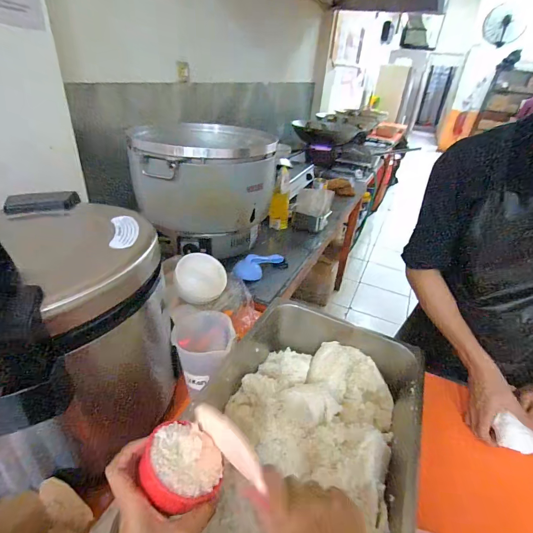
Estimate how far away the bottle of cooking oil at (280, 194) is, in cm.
134.5
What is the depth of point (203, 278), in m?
0.787
